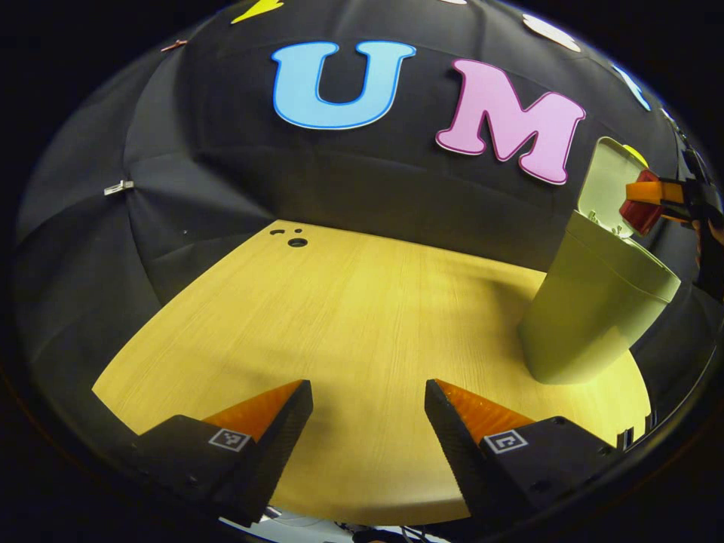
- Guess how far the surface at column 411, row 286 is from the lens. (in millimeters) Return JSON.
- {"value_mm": 502}
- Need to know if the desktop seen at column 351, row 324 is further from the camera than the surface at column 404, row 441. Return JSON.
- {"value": true}
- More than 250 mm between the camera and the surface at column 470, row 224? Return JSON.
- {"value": true}
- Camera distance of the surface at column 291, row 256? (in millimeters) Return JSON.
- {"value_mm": 550}
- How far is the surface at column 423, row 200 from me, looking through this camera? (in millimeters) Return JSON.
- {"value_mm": 561}
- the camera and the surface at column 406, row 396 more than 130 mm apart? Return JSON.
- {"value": true}
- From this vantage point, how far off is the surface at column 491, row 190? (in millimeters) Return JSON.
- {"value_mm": 487}
